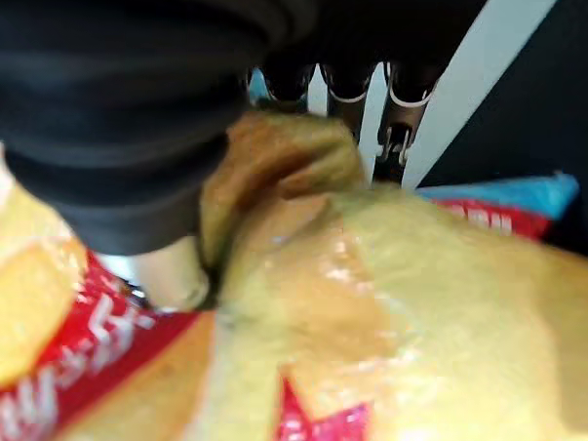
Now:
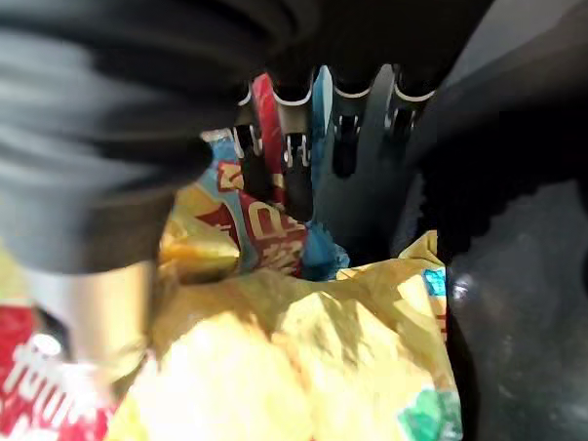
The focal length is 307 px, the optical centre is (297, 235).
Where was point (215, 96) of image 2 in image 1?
on the gripper
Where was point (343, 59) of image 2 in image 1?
on the gripper
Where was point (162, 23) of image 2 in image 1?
on the gripper
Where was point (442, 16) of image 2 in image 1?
on the gripper
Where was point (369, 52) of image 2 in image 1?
on the gripper
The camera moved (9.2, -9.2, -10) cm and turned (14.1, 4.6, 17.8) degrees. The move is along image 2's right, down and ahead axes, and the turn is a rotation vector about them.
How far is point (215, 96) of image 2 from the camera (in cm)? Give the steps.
Same point in image 1: it moves with the camera, so can't triangulate
Depth by eye ≈ 5.2 cm
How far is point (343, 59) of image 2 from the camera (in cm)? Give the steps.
Same point in image 1: it moves with the camera, so can't triangulate
Depth by eye ≈ 7.6 cm
